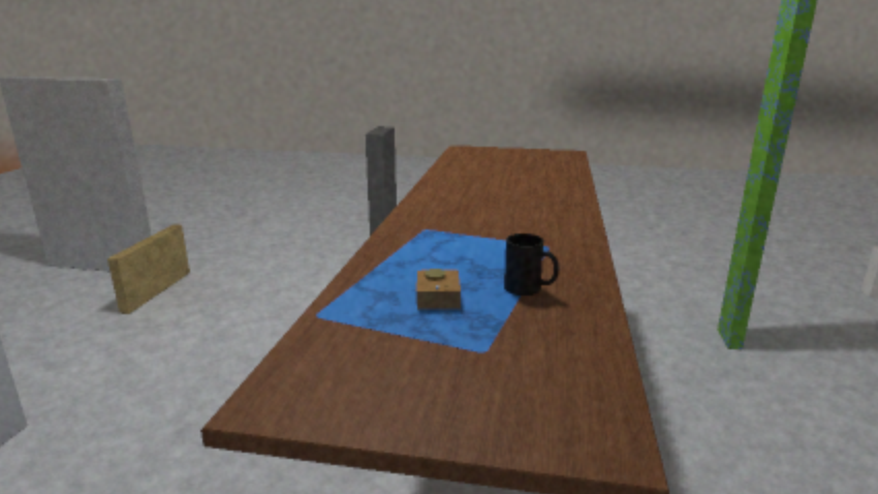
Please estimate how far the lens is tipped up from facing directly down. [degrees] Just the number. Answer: 68
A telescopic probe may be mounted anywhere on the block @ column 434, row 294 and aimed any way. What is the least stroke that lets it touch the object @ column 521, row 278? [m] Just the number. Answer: 0.088
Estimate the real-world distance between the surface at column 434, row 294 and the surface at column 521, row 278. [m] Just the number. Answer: 0.166
